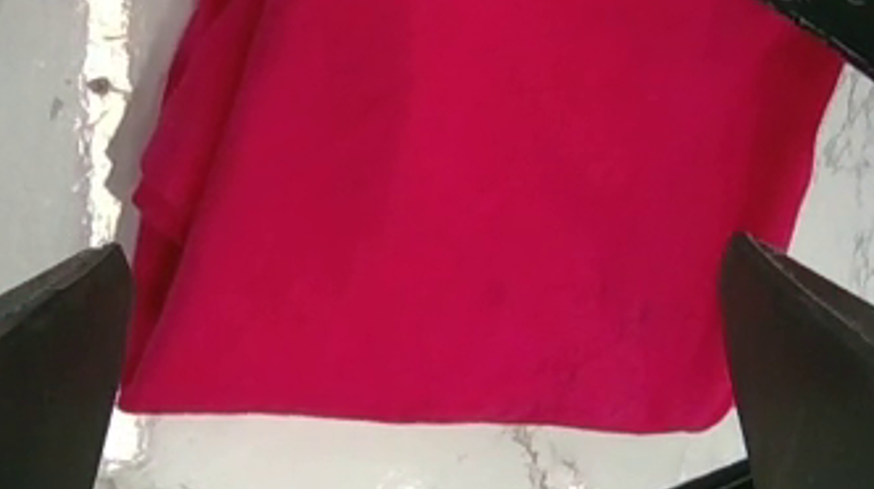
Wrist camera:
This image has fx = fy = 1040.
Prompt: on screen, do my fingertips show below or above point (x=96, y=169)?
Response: Below.

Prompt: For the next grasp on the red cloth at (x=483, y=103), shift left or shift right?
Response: Right.

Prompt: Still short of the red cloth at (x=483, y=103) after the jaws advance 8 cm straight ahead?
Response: Yes.

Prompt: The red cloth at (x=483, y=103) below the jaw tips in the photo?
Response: No.

